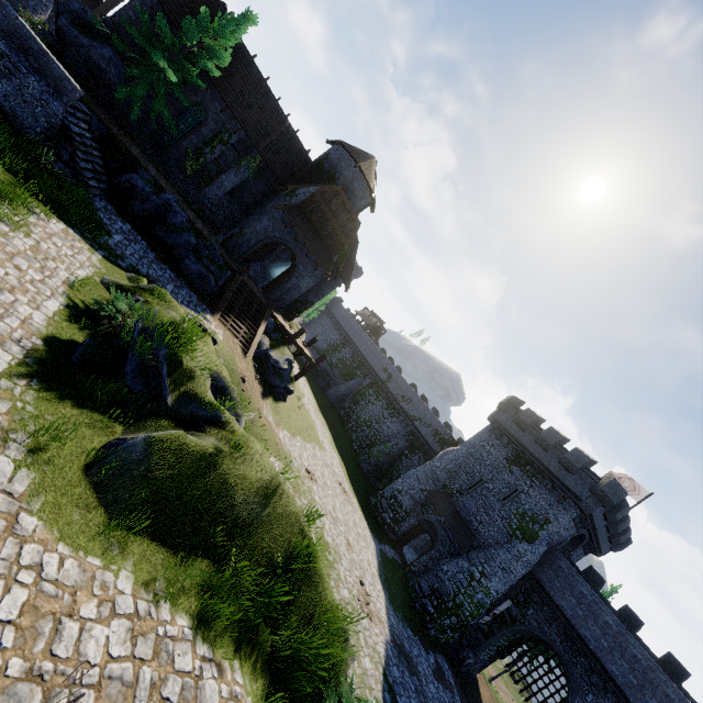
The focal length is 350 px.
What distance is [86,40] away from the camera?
16609 millimetres

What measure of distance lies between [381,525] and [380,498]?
7.82 ft

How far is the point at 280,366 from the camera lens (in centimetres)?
2386

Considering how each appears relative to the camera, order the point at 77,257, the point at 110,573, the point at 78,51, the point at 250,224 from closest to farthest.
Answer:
the point at 110,573
the point at 77,257
the point at 78,51
the point at 250,224

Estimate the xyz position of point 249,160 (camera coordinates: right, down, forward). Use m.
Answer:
(-7.01, -13.14, 24.23)

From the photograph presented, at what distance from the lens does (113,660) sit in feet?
13.3

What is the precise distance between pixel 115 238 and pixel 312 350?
38.8 m

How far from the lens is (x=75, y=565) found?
4449 millimetres

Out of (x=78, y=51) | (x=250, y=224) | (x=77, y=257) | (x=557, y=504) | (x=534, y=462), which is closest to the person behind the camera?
(x=77, y=257)

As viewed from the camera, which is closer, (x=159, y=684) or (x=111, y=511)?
(x=159, y=684)

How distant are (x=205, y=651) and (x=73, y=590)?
85.0 inches

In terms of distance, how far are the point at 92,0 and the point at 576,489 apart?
5882 centimetres

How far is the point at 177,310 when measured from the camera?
492 inches

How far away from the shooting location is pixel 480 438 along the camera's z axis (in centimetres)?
3300

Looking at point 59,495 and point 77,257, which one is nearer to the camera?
point 59,495

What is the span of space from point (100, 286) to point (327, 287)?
21.4m

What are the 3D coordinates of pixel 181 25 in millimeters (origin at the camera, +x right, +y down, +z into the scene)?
(-8728, -16751, 18078)

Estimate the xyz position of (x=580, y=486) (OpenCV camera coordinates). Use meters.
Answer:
(16.98, 9.98, 26.06)

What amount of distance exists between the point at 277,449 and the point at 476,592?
58.8 feet

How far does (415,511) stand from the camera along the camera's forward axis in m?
31.5

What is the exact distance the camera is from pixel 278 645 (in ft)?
21.0

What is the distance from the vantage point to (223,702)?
4840mm
